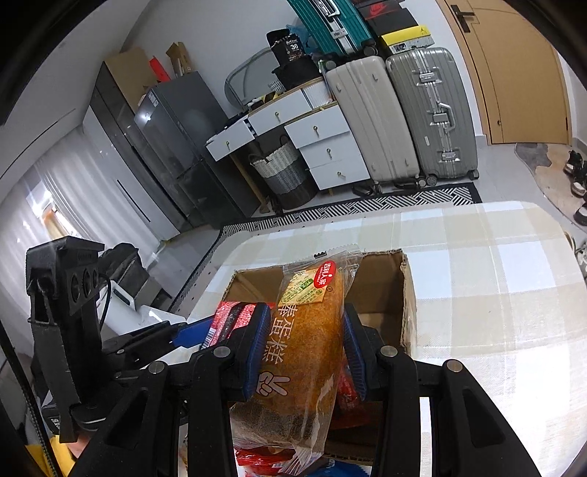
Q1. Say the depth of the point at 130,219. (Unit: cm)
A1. 240

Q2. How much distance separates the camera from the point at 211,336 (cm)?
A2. 15

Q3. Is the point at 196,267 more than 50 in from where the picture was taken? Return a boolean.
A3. True

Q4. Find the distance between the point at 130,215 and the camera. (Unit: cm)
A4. 240

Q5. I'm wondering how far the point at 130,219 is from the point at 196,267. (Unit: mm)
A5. 1721

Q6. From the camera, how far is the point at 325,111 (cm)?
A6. 100

